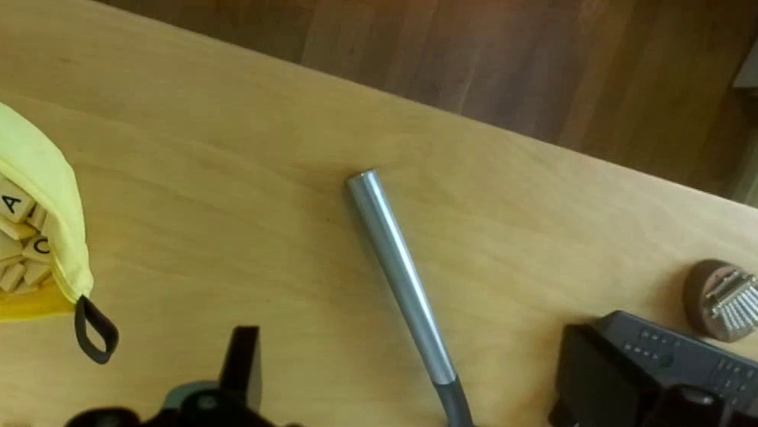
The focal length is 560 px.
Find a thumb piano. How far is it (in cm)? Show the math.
Location: (725, 299)
Edge pixels: (715, 340), (733, 264)
Size in the image = √((733 − 715)² + (340 − 264)²) = 78 px
Real size ≈ 6.0 cm
Distance = focal length × real size ÷ size in the image = 560 × 6.0 ÷ 78 = 43.1 cm
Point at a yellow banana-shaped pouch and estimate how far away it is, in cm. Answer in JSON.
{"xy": [20, 136], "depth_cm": 29.6}
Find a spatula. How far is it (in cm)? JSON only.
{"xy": [404, 281], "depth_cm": 37.7}
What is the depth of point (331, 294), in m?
0.39
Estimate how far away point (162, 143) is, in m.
0.35
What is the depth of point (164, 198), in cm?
35.6
